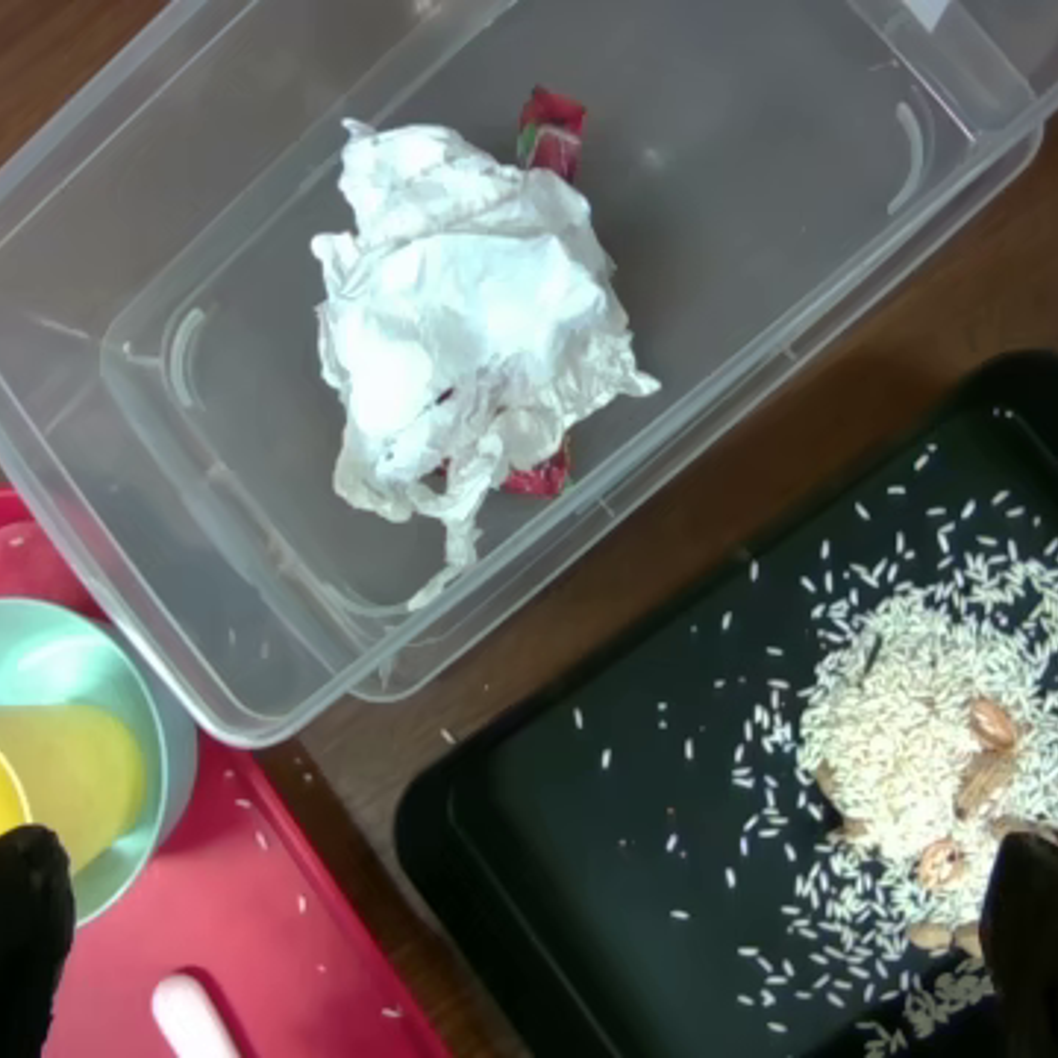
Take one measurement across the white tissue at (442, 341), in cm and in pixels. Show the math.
Real size ~ 9.9 cm
Edges: (331, 384), (605, 279)
Size in pixels = sqrt((605 - 331)**2 + (384 - 279)**2) = 293 px
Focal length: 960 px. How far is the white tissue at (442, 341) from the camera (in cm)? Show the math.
Depth = focal length * real size / size in pixels = 960 * 9.9 / 293 = 32.4 cm
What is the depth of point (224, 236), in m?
0.369
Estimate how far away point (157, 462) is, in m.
0.360
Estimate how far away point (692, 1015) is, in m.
0.340
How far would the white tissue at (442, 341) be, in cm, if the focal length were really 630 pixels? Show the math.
Depth = focal length * real size / size in pixels = 630 * 9.9 / 293 = 21.3 cm
